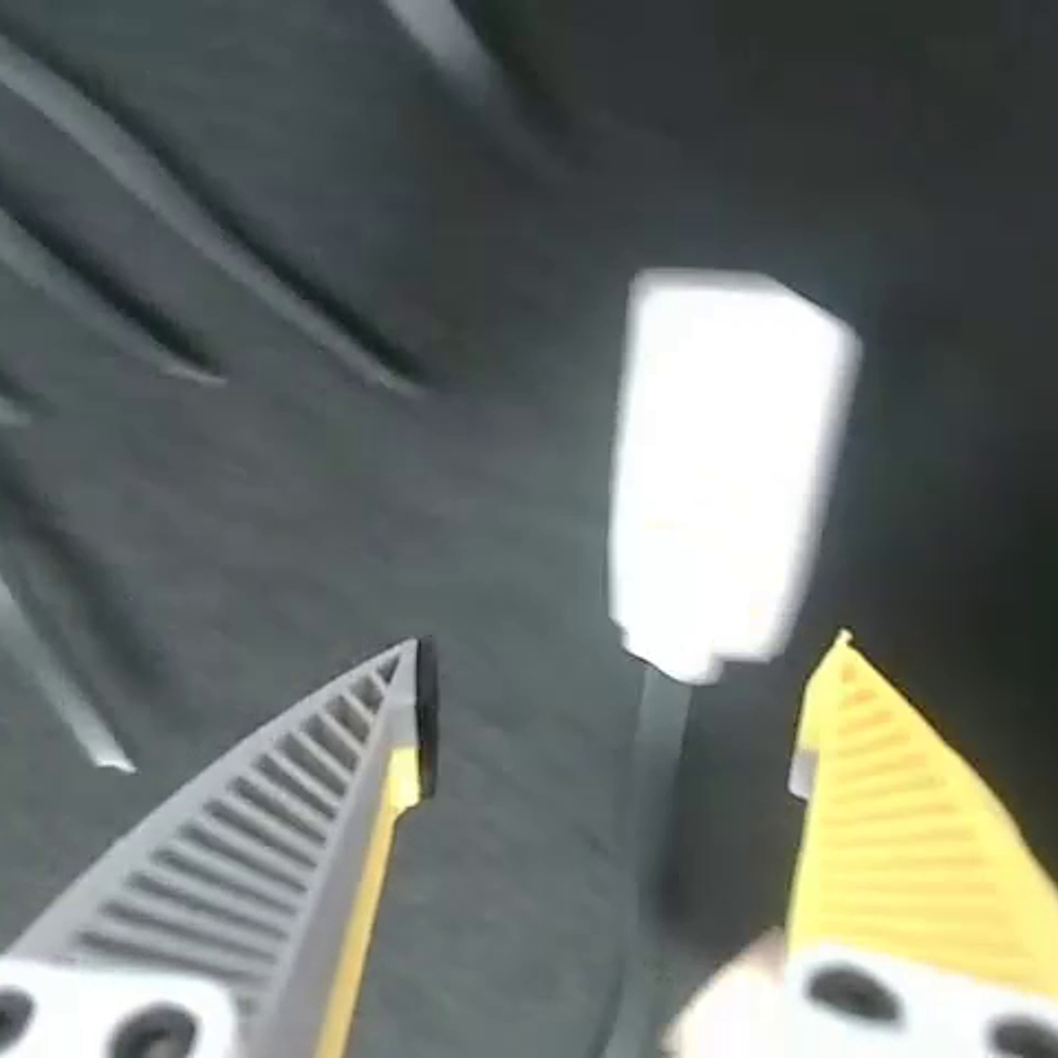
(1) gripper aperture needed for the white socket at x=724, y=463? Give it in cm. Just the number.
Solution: 3.5
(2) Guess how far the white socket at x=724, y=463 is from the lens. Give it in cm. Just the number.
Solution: 16.2
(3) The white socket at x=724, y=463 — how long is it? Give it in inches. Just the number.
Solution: 2.7
